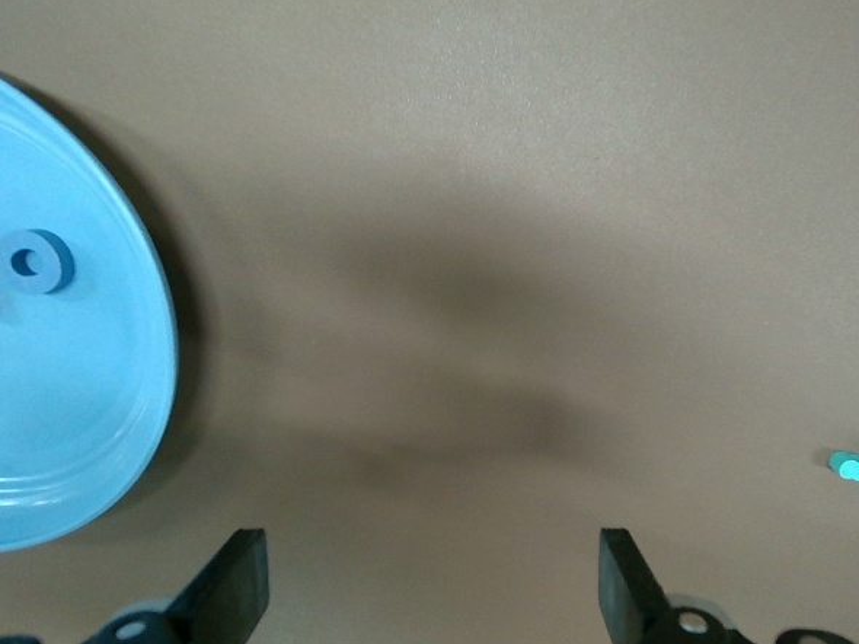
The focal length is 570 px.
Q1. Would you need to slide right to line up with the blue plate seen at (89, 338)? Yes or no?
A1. no

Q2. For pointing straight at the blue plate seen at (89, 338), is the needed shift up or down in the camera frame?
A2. up

